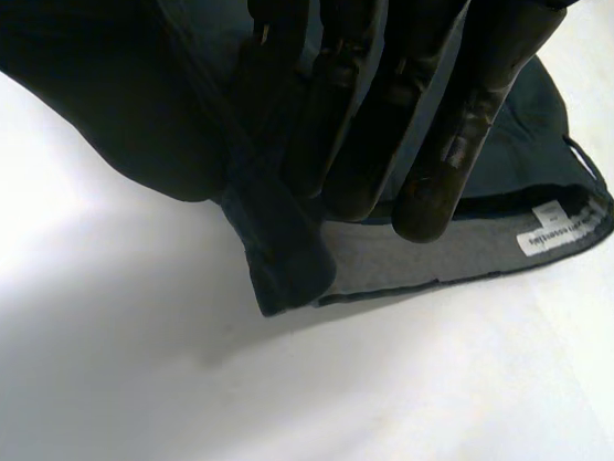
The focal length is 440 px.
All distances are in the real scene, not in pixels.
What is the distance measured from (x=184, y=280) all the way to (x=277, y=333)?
0.192 feet

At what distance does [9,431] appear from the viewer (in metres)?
0.19

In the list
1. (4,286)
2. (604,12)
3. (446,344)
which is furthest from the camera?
(604,12)

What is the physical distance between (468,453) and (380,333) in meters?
0.09

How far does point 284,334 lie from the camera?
241mm

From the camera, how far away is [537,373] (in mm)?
305

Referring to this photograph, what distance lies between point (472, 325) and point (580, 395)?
0.10 m

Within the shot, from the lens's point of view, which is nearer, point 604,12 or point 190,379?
point 190,379

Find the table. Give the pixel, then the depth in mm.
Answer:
(268, 410), 227 mm

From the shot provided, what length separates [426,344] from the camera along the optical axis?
274mm

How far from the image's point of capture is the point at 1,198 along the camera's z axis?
208 mm

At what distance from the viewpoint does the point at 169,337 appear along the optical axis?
0.22 meters

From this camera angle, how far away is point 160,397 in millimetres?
210

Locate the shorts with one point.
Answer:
[457,254]

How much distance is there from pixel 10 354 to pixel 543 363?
1.072 feet

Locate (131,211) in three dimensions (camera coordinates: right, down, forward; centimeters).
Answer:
(-9.3, -1.0, 22.6)

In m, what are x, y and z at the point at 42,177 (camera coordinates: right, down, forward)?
(-0.136, -0.027, 0.217)

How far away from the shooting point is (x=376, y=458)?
24.2 centimetres

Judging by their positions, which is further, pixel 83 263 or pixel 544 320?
pixel 544 320
